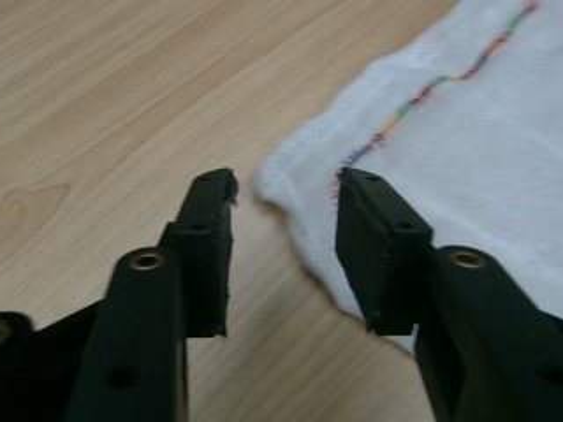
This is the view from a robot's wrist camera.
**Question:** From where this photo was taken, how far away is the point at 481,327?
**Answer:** 2.3 inches.

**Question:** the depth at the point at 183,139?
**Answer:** 6.6 inches.

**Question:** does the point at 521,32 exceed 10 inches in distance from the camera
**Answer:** No.

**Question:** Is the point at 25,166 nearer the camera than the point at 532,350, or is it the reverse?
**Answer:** The point at 532,350.

